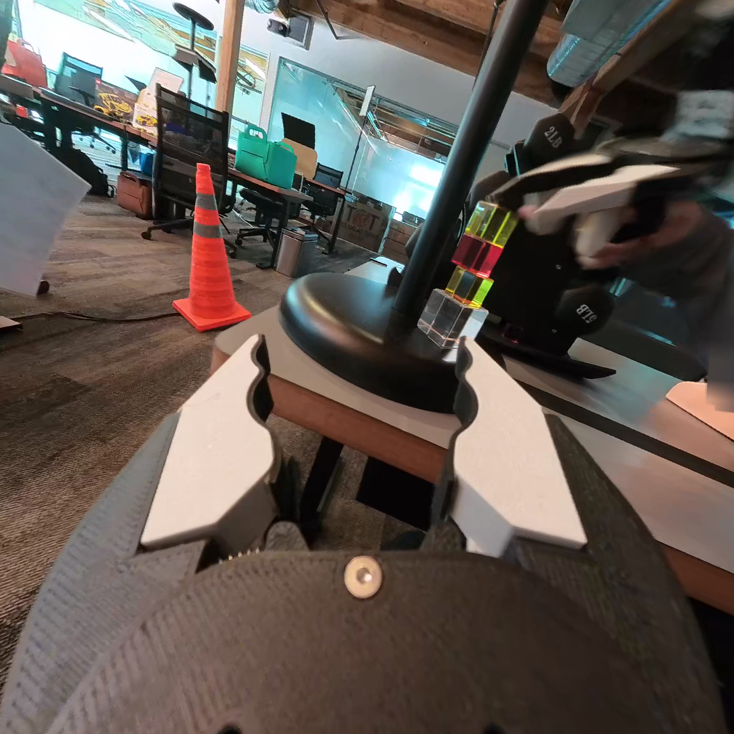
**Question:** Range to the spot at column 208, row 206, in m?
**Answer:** 1.360

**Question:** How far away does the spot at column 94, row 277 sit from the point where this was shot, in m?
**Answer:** 1.639

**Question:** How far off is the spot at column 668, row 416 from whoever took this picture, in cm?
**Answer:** 46.4

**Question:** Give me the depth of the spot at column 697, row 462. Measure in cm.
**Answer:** 34.1

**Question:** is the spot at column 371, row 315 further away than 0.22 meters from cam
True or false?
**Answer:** true

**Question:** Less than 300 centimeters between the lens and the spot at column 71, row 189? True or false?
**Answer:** true

